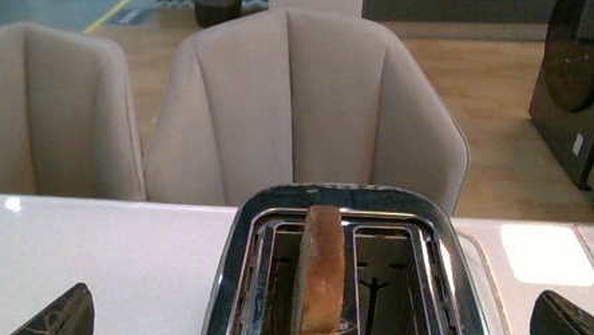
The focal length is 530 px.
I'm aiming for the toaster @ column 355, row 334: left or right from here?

Right.

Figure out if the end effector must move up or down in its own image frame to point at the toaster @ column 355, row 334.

Down.

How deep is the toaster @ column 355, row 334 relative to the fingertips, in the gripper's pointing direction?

13.1 centimeters.

